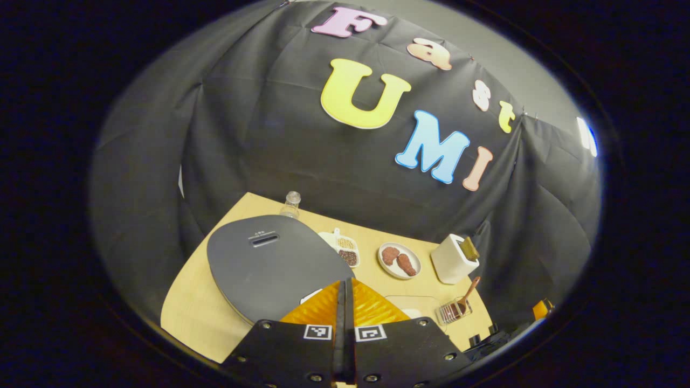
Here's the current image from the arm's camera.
Tell me the distance from the viewpoint to the spot at (457,201). (Unit: mm) -> 925 mm from the camera.
Estimate the camera's range to the spot at (434,229). (Unit: mm) -> 1030 mm, roughly.
The spot at (242,212) — depth? (Unit: mm) -> That's 619 mm.
How far off is the spot at (403,92) from the spot at (242,212)? (Unit: mm) -> Roughly 897 mm in a straight line.
What is the distance between the camera and the spot at (403,92)? (Unit: mm) -> About 584 mm.
